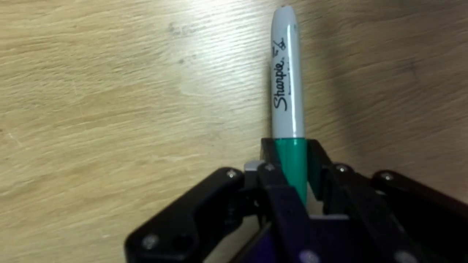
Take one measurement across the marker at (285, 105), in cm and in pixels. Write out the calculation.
Physical size ≈ 2.0 cm
Opposite edges: (271, 106), (303, 104)
Size in the image = sqrt((303 - 271)^2 + (106 - 104)^2) = 32 px
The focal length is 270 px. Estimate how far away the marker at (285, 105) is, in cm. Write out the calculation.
Distance = focal length * physical size / size in the image = 270 * 2.0 / 32 = 16.9 cm
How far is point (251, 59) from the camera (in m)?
0.231
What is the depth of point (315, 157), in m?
0.148
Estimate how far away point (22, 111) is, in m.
0.232
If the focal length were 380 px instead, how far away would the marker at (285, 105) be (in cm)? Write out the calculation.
Distance = focal length * physical size / size in the image = 380 * 2.0 / 32 = 23.8 cm
